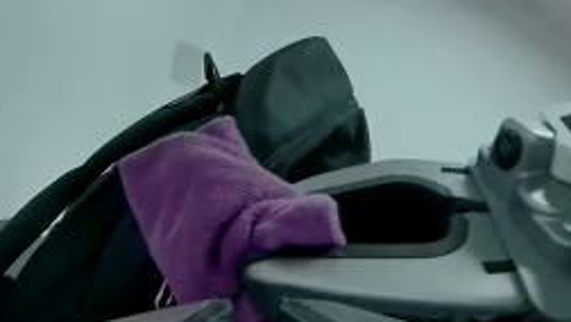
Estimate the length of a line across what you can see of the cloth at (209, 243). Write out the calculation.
Physical size: about 6.5 cm
Opposite edges: (170, 291), (268, 172)
Size in pixels = sqrt((268 - 170)^2 + (291 - 172)^2) = 154 px
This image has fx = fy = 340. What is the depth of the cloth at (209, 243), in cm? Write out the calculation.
Depth = focal length * physical size / size in pixels = 340 * 6.5 / 154 = 14.4 cm
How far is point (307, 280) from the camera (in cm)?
11.3
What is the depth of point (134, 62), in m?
1.224
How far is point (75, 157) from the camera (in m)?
1.045
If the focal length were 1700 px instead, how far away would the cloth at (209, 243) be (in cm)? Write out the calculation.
Depth = focal length * physical size / size in pixels = 1700 * 6.5 / 154 = 71.8 cm
